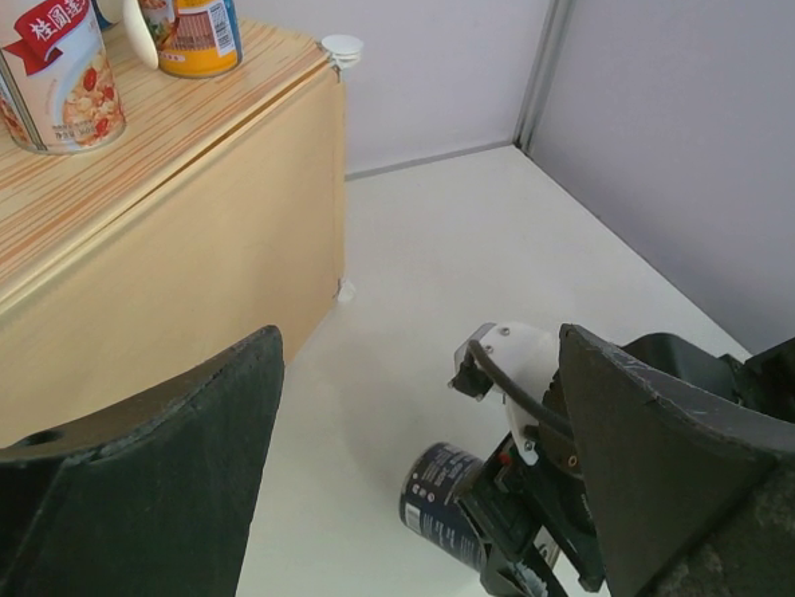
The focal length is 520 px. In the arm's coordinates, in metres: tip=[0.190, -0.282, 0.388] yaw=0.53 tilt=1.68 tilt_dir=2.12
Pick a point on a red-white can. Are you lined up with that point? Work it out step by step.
Red-white can: at (58, 99)
Going straight down, the gripper lands: below the picture
Offset right in the picture ≈ -0.201 m
Offset up in the picture ≈ 0.184 m
Picture right, in the arm's axes = (cos(yaw), sin(yaw)) = (cos(0.53), sin(0.53)) = (0.863, 0.506)
Picture up, in the arm's axes = (-sin(yaw), cos(yaw)) = (-0.506, 0.863)
Move = offset right × picture right + offset up × picture up = -0.201 × (0.863, 0.506) + 0.184 × (-0.506, 0.863) = (-0.267, 0.057) m
Goal = tip + move = (0.190, -0.282) + (-0.267, 0.057) = (-0.077, -0.225) m
Length of the move = √((-0.267)² + 0.057²) = 0.273 m
Lined up (within 0.02 m)? 0.273 ≥ 0.02, so no
